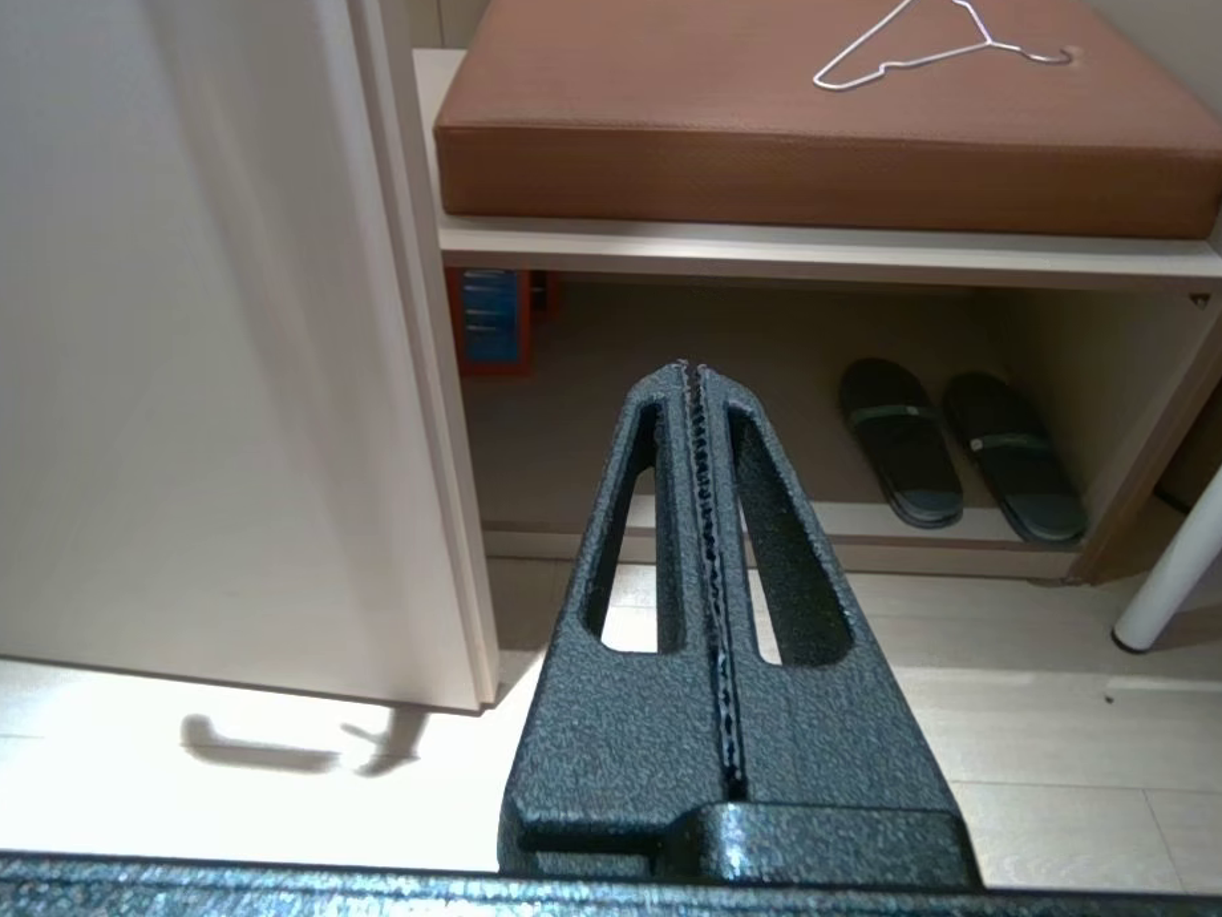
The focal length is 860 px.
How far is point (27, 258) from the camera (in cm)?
56.8
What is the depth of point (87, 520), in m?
0.754
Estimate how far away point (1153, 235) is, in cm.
76.6
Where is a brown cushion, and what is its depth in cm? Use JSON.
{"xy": [634, 108], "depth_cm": 74.6}
